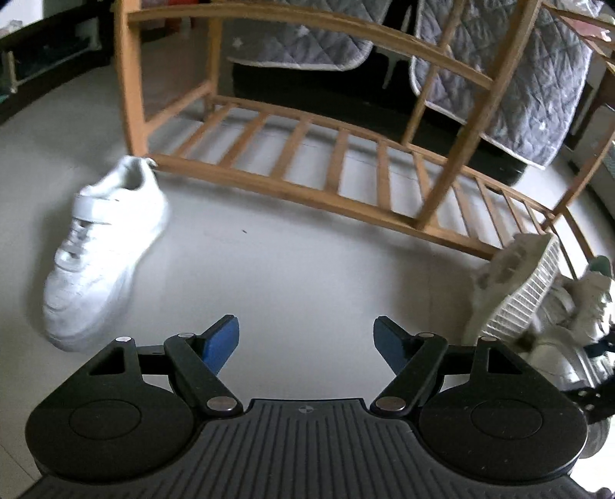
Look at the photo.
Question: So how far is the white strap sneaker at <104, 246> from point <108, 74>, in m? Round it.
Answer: They're about 0.84 m apart.

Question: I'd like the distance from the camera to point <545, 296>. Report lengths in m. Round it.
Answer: 0.31 m.

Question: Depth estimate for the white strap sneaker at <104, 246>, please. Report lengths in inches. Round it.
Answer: The white strap sneaker at <104, 246> sits about 9 in away.

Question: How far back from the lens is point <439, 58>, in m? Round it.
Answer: Maybe 0.19 m.

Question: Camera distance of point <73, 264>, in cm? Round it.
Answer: Maybe 21 cm.

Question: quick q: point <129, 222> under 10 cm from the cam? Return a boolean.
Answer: False

